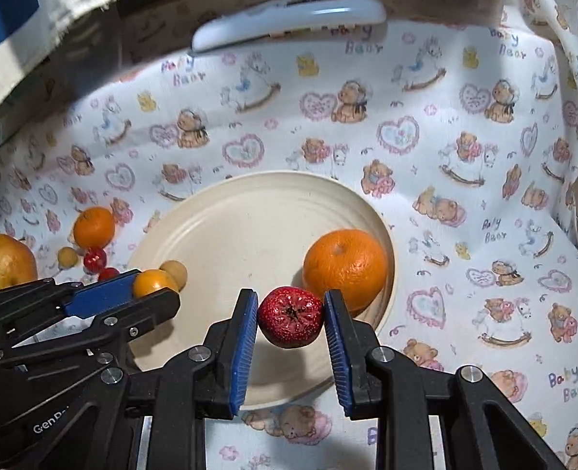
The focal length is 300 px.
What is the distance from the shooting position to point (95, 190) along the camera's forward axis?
0.271m

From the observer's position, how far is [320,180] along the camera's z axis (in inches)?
9.50

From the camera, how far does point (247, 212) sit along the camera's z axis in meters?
0.252

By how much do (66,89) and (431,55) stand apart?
0.335m

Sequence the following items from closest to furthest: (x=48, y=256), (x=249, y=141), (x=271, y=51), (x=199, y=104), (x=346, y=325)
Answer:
(x=346, y=325) < (x=271, y=51) < (x=199, y=104) < (x=249, y=141) < (x=48, y=256)

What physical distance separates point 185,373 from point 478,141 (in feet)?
0.827

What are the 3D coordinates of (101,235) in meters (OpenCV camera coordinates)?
(-0.193, 0.003, 0.262)

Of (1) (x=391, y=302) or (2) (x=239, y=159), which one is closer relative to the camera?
(1) (x=391, y=302)

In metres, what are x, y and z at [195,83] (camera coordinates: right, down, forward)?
(-0.073, -0.116, 0.199)

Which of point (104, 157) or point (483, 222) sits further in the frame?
point (104, 157)

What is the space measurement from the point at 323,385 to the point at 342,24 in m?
0.213

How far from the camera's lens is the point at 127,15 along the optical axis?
9.77 inches

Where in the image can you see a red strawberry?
[291, 317]

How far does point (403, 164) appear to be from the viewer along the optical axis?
9.27 inches

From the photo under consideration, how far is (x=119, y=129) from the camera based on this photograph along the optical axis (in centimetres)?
22.3

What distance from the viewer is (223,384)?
73 millimetres

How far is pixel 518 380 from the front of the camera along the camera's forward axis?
0.422ft

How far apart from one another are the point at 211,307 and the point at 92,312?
0.271 ft
